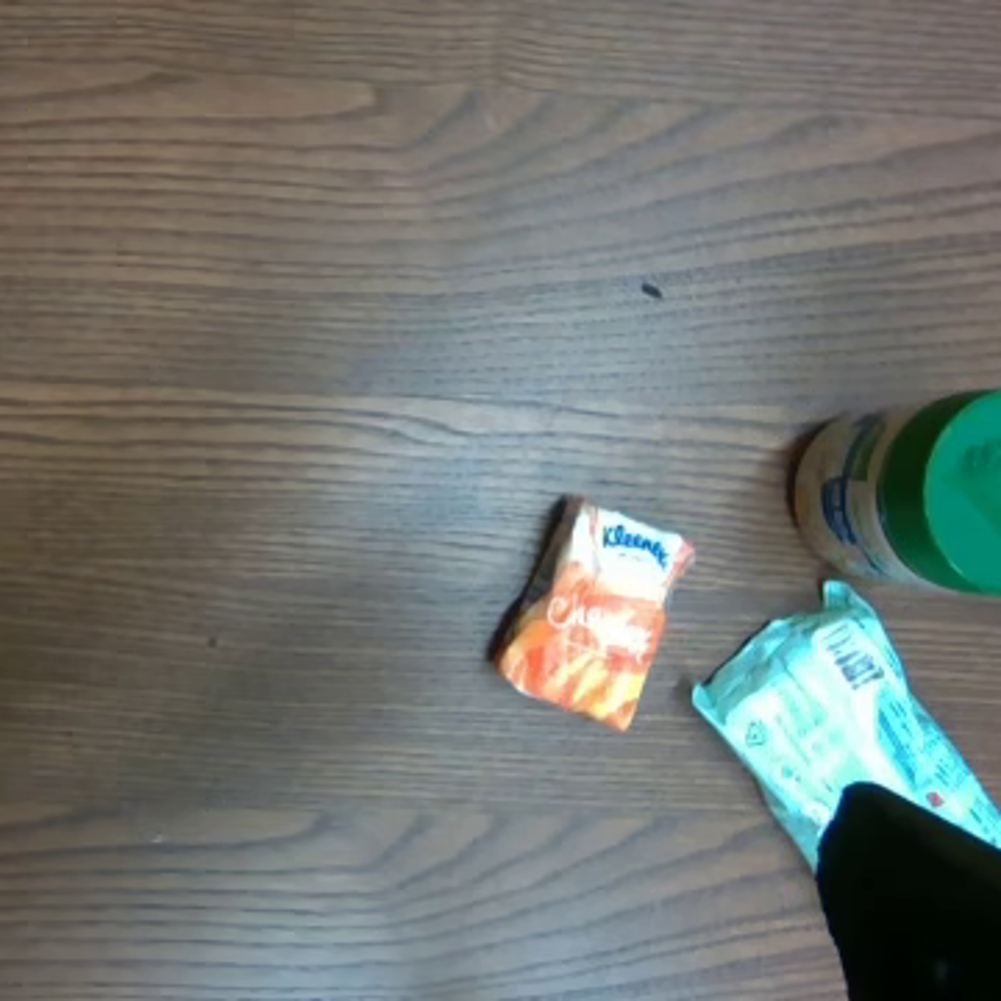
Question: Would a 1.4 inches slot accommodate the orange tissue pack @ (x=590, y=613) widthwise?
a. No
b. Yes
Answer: a

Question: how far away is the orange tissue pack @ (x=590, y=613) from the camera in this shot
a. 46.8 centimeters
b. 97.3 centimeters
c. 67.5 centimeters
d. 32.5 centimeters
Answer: d

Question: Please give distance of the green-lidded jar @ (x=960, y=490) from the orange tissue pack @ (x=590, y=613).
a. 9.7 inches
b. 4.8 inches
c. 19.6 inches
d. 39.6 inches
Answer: b

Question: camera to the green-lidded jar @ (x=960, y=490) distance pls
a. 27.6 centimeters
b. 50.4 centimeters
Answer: a

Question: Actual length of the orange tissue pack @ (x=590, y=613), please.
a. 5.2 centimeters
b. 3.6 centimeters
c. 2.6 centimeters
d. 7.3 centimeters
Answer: d

